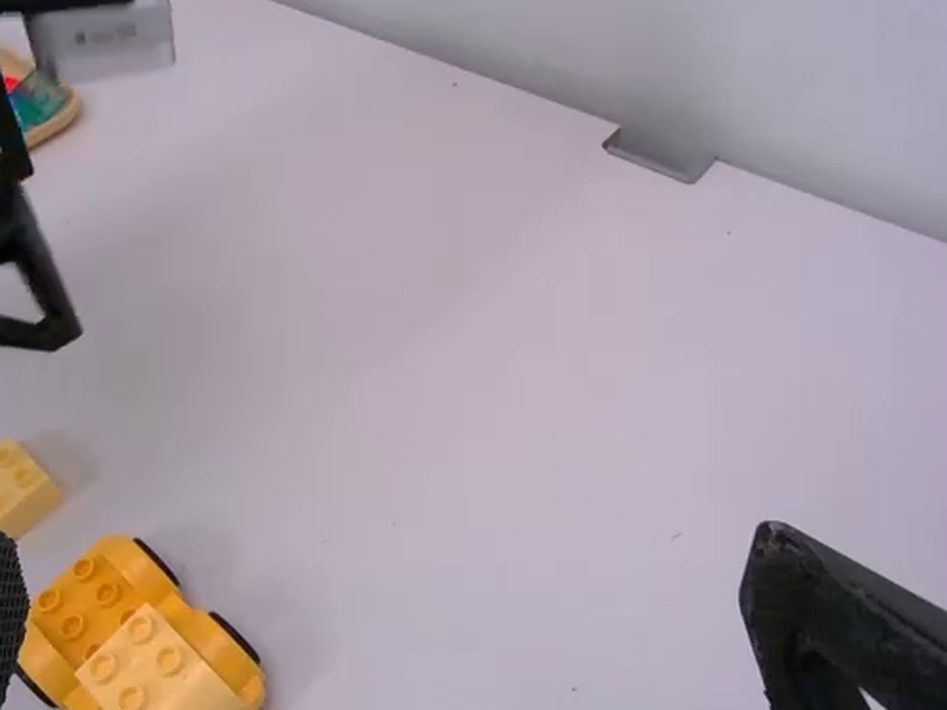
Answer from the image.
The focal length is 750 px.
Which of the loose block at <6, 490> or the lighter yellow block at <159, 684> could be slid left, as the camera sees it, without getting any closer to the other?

The loose block.

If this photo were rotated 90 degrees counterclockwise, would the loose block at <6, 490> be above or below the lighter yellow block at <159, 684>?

Below.

